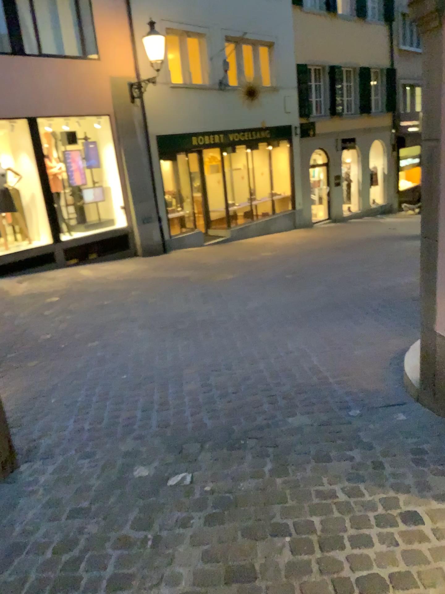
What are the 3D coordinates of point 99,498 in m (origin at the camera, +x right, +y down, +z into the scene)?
(-0.57, 0.98, 2.34)

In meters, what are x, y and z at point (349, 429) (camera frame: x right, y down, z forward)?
(0.71, 0.77, 2.76)

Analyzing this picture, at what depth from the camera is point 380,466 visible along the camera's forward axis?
235cm

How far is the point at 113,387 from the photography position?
365 cm

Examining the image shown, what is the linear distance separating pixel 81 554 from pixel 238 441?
104cm

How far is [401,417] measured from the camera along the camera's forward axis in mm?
2855

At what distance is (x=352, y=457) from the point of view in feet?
8.07

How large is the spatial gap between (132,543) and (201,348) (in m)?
2.38

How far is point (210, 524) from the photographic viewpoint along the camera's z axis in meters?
2.06

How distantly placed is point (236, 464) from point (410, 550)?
94 cm

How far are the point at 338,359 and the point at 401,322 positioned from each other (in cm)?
108

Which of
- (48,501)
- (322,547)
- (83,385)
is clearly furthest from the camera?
(83,385)

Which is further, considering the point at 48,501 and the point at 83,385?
the point at 83,385

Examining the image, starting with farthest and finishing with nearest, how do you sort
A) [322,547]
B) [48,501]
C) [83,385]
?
[83,385]
[48,501]
[322,547]

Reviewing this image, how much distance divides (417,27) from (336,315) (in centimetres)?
295

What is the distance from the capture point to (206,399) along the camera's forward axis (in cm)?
334

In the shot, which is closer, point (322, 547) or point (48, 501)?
point (322, 547)

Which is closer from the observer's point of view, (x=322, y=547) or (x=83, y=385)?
(x=322, y=547)

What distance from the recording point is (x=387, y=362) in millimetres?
3705

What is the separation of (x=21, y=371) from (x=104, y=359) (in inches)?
27.2

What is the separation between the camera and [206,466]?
2514 mm

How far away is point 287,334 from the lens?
4.52 metres

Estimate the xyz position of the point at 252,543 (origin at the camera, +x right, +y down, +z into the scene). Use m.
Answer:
(0.12, 0.98, 1.92)
